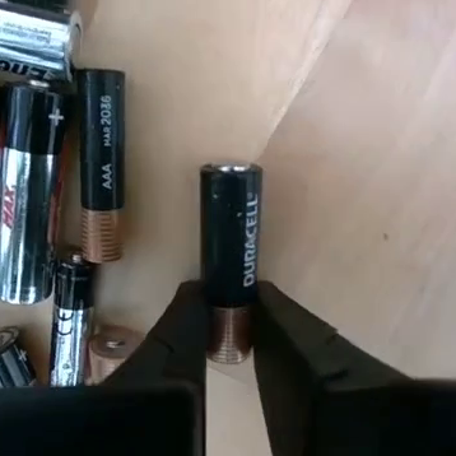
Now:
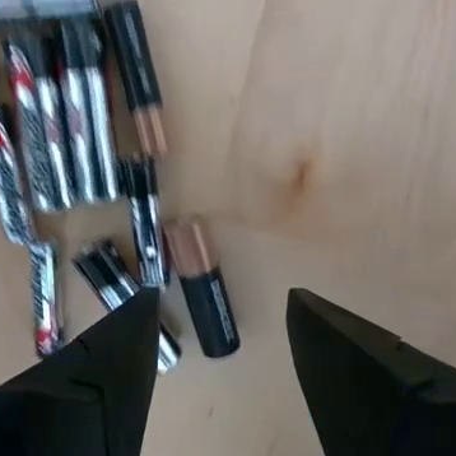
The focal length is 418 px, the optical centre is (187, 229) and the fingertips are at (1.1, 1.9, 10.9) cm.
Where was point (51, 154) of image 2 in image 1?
out of view
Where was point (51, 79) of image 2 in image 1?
out of view
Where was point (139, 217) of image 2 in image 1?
[62, 326]
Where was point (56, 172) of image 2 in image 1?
out of view
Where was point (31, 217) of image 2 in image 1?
out of view
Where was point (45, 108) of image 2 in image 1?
out of view
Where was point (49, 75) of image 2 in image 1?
out of view
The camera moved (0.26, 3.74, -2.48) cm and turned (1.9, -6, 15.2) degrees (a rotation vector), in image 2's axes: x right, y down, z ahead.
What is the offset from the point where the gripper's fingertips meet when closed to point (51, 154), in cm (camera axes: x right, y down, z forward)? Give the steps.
Match in image 1: out of view, so can't triangulate
Depth by eye ≈ 11.8 cm
Right of the camera = (x − centre x) × depth / focal length = (51 − 187) × 11.8 / 418 = -3.8 cm
Down from the camera = (y − centre y) × depth / focal length = (154 − 229) × 11.8 / 418 = -2.1 cm
Offset = (right, down, depth) − fingertips = (-3.8, -2.1, 11.8) − (1.1, 1.9, 10.9) = (-4.9, -4.0, 0.9) cm
Between the fingers? no
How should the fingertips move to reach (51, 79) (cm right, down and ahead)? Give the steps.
Match in image 1: out of view, so can't triangulate
Depth by eye ≈ 11.4 cm
Right of the camera = (x − centre x) × depth / focal length = (51 − 187) × 11.4 / 418 = -3.7 cm
Down from the camera = (y − centre y) × depth / focal length = (79 − 229) × 11.4 / 418 = -4.1 cm
Offset = (right, down, depth) − fingertips = (-3.7, -4.1, 11.4) − (1.1, 1.9, 10.9) = (-4.8, -6.0, 0.5) cm
Between the fingers? no
